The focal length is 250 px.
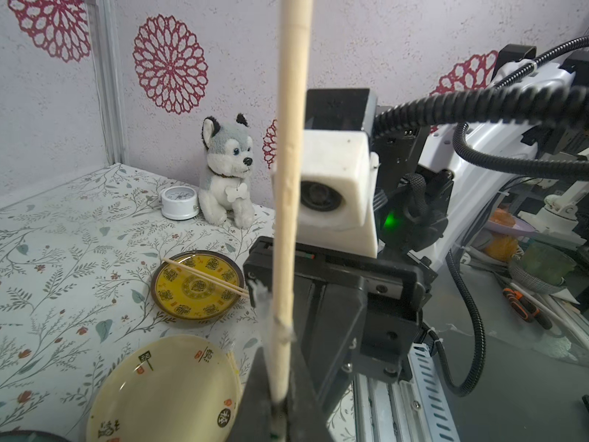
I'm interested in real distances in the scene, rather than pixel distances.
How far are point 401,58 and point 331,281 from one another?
58.8 cm

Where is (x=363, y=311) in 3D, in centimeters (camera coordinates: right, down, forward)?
(3.3, 4.1, 12.1)

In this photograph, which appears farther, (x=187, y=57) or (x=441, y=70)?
(x=187, y=57)

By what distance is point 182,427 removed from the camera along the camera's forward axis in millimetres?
267

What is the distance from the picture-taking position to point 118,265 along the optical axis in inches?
16.97

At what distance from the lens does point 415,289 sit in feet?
0.43

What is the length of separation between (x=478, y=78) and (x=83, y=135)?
37.55 inches

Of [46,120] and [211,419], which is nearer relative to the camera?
[211,419]

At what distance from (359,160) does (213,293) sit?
406 millimetres

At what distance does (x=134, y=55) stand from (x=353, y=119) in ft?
2.63

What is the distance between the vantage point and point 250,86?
2.040ft

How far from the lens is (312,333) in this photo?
118 millimetres

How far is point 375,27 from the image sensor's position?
1.736 feet

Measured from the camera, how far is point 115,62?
2.098 ft

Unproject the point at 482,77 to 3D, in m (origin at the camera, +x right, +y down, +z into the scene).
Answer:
(0.398, -0.284, 0.540)

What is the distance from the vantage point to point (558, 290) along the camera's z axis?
0.63 metres

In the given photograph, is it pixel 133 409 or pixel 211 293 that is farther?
pixel 211 293

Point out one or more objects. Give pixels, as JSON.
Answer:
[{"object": "chopstick", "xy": [289, 172]}, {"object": "packaging", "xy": [262, 307]}]
